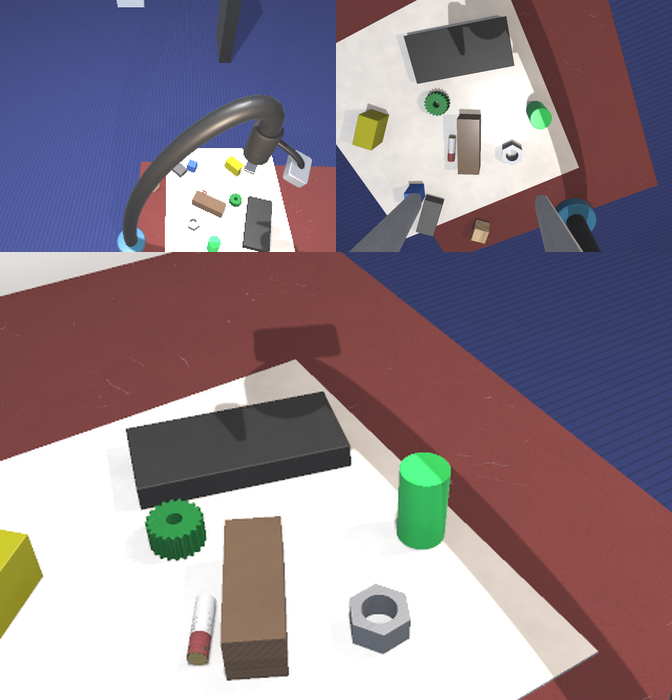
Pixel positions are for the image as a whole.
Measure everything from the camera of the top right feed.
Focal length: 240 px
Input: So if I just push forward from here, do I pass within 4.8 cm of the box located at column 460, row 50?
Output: nope
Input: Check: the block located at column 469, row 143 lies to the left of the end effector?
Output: yep
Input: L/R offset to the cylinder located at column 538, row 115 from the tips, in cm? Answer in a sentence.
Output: The off-center distance of the cylinder located at column 538, row 115 from the gripper centerline is 7.9 cm to the right.
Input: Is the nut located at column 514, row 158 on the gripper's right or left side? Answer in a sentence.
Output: To grasp the nut located at column 514, row 158, the jaws have to slide right.
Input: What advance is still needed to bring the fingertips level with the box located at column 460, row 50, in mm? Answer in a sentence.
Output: Moving straight along its axis, the tool tip reaches the level of the box located at column 460, row 50 after 293 mm.
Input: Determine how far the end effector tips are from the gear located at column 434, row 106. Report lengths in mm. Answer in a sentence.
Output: The gear located at column 434, row 106 is located 322 mm from the end effector's fingertips.
